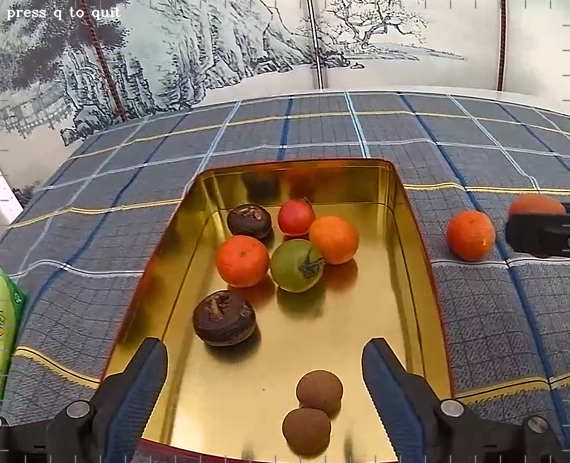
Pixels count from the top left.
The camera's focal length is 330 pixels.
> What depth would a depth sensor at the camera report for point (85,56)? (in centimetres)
59.6 centimeters.
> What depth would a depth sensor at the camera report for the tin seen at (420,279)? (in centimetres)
19.3 centimeters.
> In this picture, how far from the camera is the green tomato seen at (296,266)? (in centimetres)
21.5 centimeters.
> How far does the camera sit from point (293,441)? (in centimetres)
14.1 centimeters.
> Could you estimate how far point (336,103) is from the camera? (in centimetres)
54.0 centimeters.
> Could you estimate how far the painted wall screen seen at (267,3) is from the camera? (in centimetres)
60.0 centimeters.
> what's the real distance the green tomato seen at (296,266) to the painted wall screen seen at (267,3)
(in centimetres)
65.8 centimeters.
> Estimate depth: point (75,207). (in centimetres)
38.4 centimeters.
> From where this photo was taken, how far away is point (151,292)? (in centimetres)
20.2 centimeters.
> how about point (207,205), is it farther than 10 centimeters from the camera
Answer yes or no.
Yes.
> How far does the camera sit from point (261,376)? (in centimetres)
18.7 centimeters.
